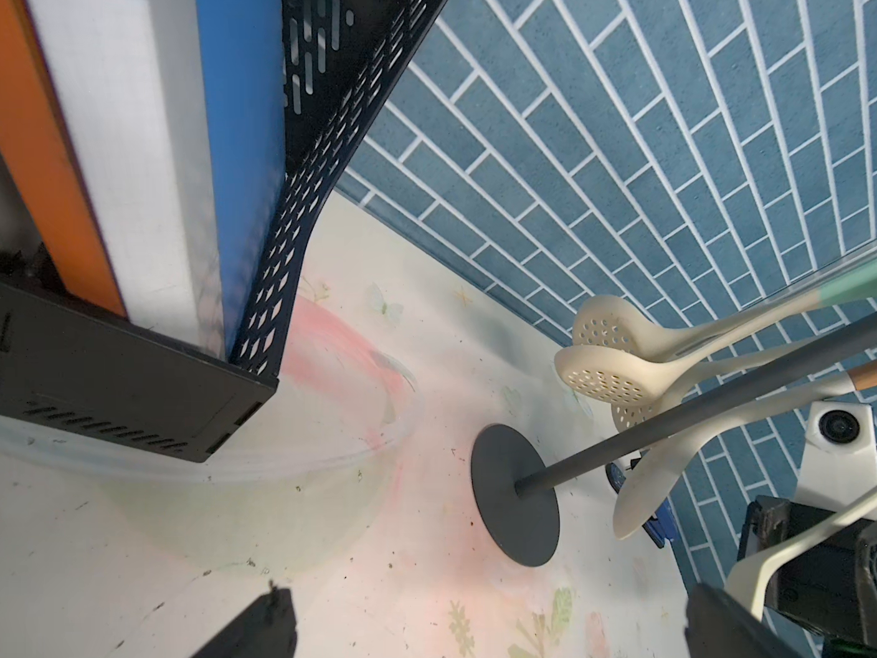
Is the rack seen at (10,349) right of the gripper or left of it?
left

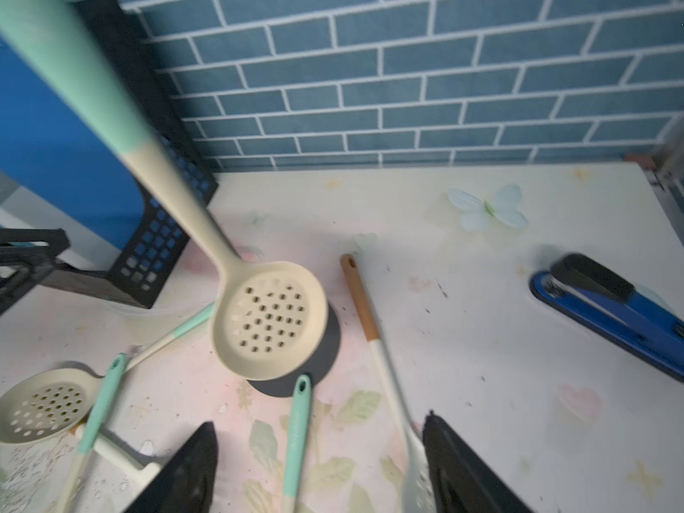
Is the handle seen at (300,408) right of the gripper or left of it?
left

